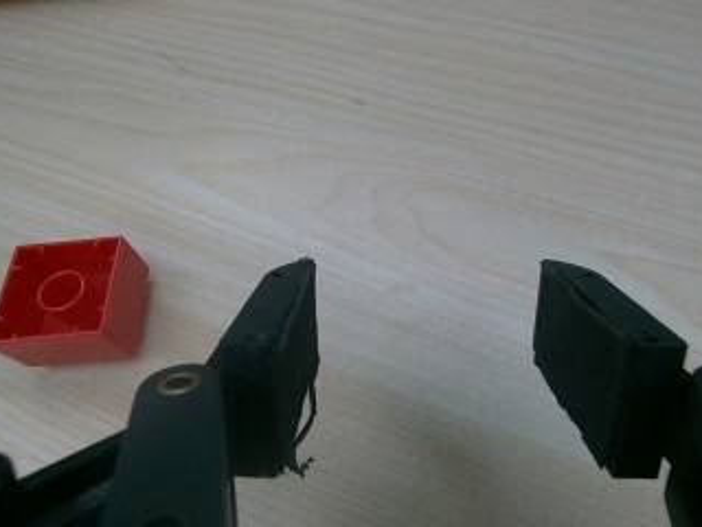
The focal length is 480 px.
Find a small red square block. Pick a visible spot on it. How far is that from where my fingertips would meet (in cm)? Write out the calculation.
Where the fingertips would meet: at (423, 291), depth ≈ 11.2 cm
Small red square block: at (71, 306), depth ≈ 13.1 cm
Ahead = object depth − fingertip depth = 13.1 − 11.2 = 1.9 cm
Right of the fingertips ≈ -9.6 cm
Down from the fingertips ≈ 0.5 cm
Total distance = √(ahead² + right² + down²) = √(1.9² + (-9.6)² + 0.5²) = 9.8 cm
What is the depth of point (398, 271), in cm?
16.1
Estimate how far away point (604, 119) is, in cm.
19.7
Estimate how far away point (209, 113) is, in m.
0.20
